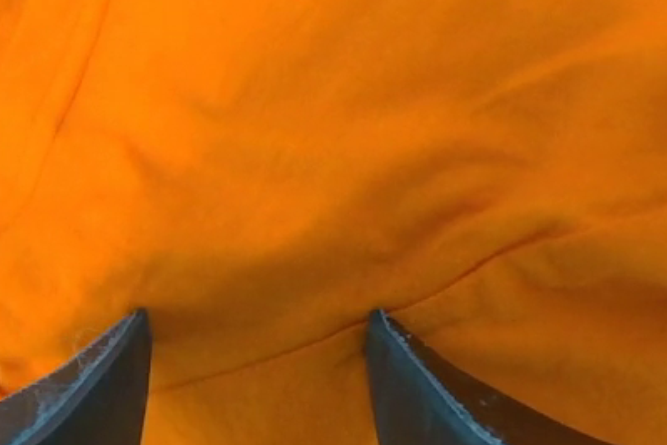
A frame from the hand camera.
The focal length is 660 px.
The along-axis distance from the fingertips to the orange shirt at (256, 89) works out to 40 millimetres.
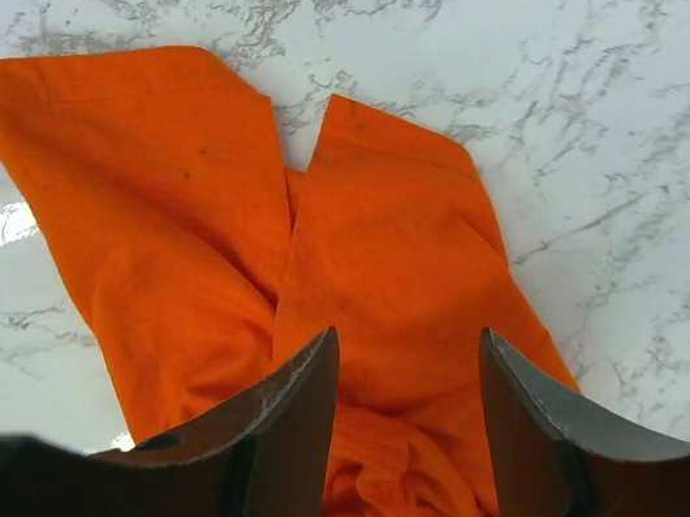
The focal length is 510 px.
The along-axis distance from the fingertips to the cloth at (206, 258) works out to 70 millimetres.
